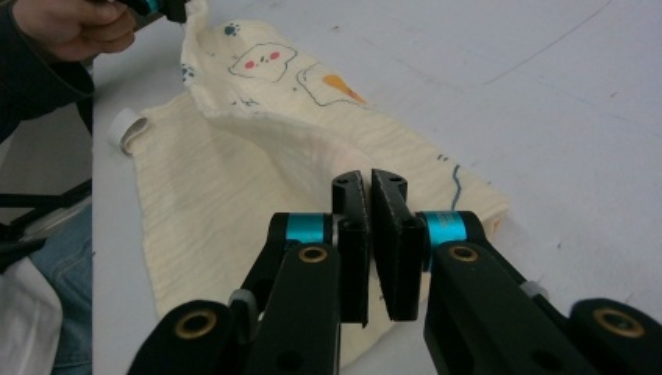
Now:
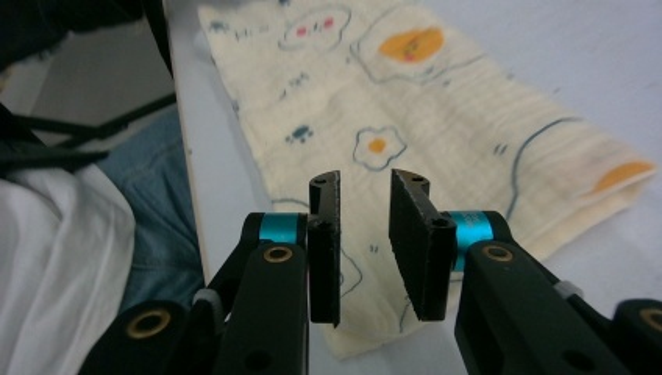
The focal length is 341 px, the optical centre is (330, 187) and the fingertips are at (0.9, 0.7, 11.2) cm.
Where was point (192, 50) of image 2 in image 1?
[107, 141]
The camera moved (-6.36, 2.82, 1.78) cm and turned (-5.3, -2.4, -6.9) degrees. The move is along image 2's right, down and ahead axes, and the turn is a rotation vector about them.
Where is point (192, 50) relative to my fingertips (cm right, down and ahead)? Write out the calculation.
Match in image 1: (107, 141)
Lens distortion: small
Corrected for the turn = (107, 141) rotated by (5.3, 2.4, 6.9) degrees = (131, 84)
Parallax in x = 131 - 192 = -61 px
Pixels from centre = 131 - 330 = -199 px
Depth = (focal length * move right - pixels from centre * move ahead) / parallax = (341 * (-6.36) - (-199) * 1.78) / (-61) = (-2168.76 - (-354.22)) / (-61) = -1814.54 / (-61) = 29.7 cm
Right of the camera = (x - centre x) * depth / focal length = (192 - 330) * 29.7 / 341 = -12.0 cm
Down from the camera = (y - centre y) * depth / focal length = (50 - 187) * 29.7 / 341 = -11.9 cm
Offset = (right, down, depth) - fingertips = (-12.0, -11.9, 29.7) - (0.9, 0.7, 11.2) = (-12.9, -12.6, 18.5) cm
Between the fingers? no
